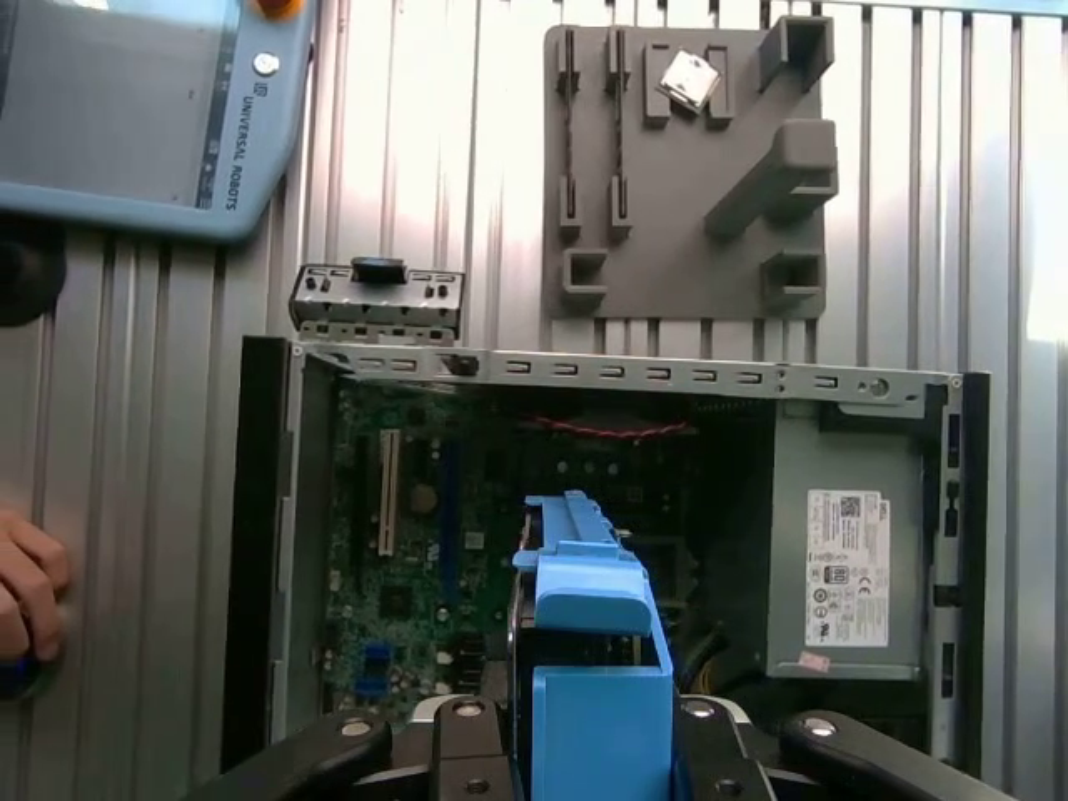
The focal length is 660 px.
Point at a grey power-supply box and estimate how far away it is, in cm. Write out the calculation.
Position in the image: (843, 518)
Endpoints: (716, 534), (923, 547)
Apparent span = sqrt((923 - 716)^2 + (547 - 534)^2) = 207 px
Actual span ≈ 11.1 cm
Depth = focal length * actual span / apparent span = 660 * 11.1 / 207 = 35.4 cm
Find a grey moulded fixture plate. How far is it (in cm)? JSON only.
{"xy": [685, 167], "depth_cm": 48.7}
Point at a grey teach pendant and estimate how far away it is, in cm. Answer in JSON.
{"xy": [134, 100], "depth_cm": 45.1}
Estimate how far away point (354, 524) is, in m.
0.453
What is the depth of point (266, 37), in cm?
45.1
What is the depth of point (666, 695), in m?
0.106
